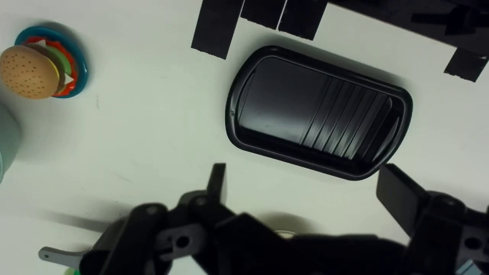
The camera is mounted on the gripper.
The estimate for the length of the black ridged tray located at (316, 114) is 26 centimetres.
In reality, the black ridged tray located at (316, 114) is 16 centimetres wide.
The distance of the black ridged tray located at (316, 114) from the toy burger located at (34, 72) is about 38 centimetres.
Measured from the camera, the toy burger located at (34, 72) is 35 centimetres away.
